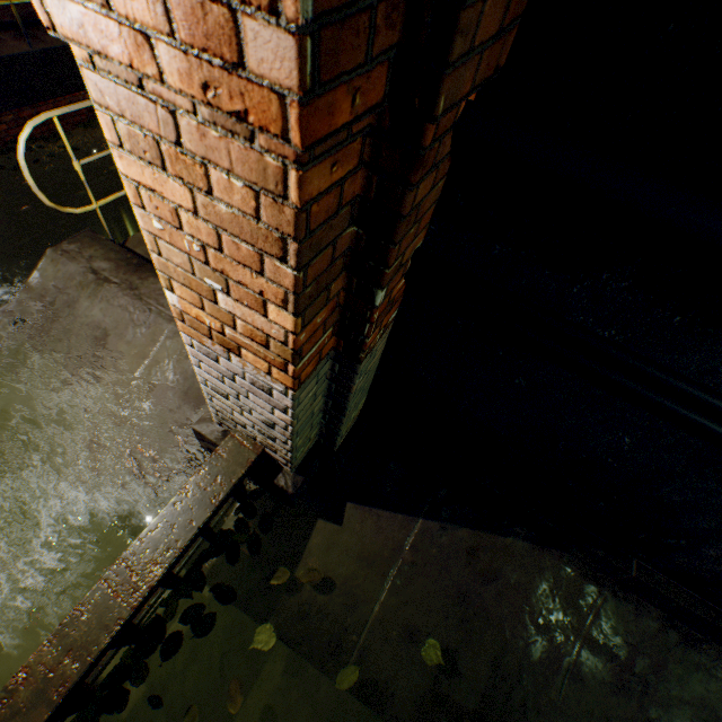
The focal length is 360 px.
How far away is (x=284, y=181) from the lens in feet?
2.62

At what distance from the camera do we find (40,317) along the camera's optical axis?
3145 millimetres

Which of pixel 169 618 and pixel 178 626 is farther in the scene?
pixel 178 626

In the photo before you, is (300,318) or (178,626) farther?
(178,626)

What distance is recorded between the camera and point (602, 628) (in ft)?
7.79

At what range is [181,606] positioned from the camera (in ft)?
7.79

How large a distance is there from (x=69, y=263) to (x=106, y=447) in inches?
68.8

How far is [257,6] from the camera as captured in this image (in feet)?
1.77

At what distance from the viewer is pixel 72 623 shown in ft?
5.56

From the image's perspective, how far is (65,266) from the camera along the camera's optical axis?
10.6 feet

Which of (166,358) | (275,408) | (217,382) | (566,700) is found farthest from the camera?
(166,358)

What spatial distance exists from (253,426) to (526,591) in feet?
7.03

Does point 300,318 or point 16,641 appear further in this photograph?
point 16,641

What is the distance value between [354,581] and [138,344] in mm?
2531

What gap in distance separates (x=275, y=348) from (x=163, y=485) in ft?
6.46

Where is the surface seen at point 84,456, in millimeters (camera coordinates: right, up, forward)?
(-2047, -705, 2668)

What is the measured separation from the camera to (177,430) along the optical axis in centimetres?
283

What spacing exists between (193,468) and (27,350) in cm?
180

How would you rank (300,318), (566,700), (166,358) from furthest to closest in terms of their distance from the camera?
(166,358) > (566,700) > (300,318)

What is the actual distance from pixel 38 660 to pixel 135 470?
120 cm

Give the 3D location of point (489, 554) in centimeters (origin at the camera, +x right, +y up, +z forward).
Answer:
(89, -135, 251)

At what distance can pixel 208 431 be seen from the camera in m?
2.47

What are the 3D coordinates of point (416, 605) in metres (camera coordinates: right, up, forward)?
(0.38, -1.65, 2.44)
